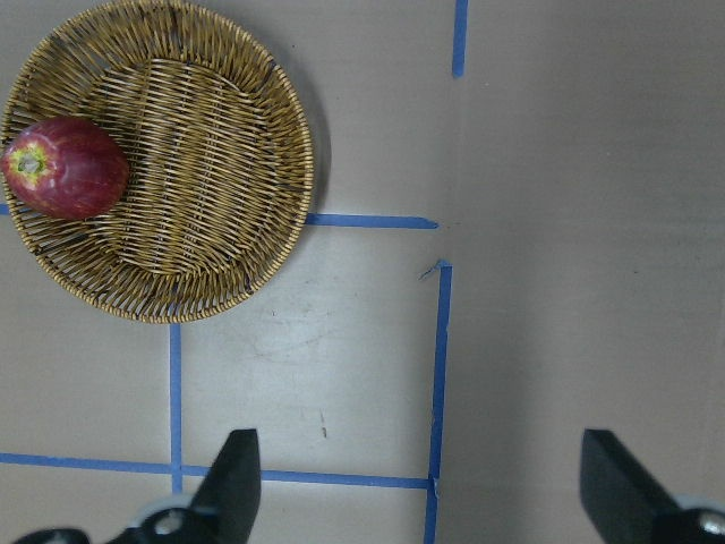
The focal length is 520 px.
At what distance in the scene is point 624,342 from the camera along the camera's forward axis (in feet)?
1.498

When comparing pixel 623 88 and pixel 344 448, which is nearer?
pixel 623 88

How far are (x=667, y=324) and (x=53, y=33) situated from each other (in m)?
0.557

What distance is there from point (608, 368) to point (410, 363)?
0.174 metres

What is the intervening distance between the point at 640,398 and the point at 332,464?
0.282 m

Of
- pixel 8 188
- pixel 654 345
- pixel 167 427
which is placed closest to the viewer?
pixel 8 188

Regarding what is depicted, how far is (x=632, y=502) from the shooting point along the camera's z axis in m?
0.117

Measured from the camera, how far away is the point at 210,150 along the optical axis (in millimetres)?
448

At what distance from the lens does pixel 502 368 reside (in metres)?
0.465

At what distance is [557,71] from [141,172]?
361 mm

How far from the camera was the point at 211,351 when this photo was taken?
0.475 meters

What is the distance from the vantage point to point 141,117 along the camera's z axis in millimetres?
445

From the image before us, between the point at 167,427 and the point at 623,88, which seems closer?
the point at 623,88

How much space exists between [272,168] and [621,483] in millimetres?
380

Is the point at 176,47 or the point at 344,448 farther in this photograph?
the point at 344,448

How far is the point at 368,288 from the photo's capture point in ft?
1.515

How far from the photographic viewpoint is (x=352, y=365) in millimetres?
471

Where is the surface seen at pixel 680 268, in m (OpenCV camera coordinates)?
(0.266, -0.002, 0.446)

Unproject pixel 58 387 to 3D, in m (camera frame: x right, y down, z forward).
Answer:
(-0.287, 0.108, 0.486)

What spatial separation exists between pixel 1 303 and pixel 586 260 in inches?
20.64

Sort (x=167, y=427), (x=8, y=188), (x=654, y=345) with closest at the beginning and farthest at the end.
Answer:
1. (x=8, y=188)
2. (x=654, y=345)
3. (x=167, y=427)

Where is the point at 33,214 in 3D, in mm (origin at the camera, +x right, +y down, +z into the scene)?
(-279, -47, 436)

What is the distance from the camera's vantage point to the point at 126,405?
19.11 inches
